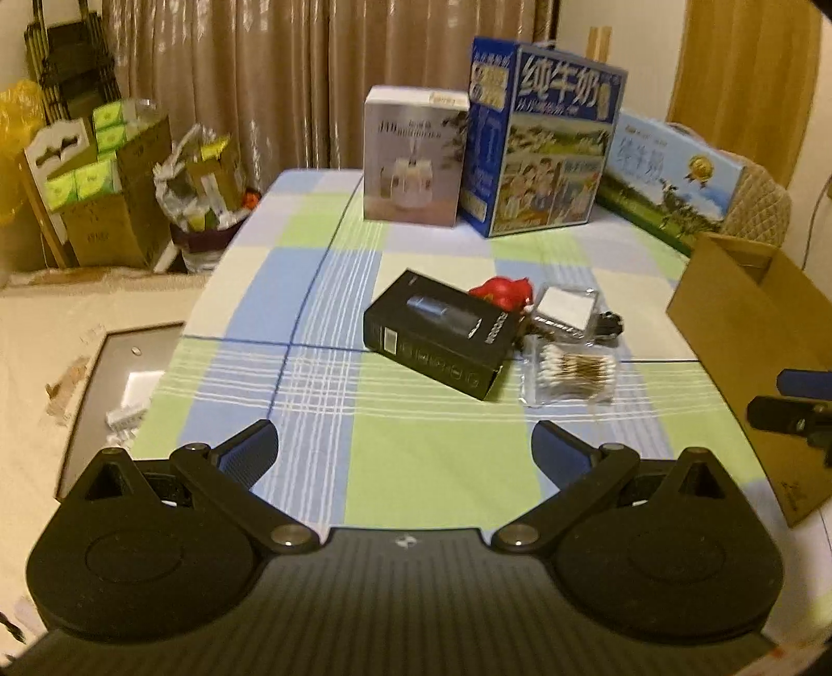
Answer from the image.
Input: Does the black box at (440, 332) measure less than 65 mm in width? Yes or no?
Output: no
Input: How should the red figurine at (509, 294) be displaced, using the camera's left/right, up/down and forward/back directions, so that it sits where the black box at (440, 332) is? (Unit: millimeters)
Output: left: 75 mm, down: 38 mm, back: 53 mm
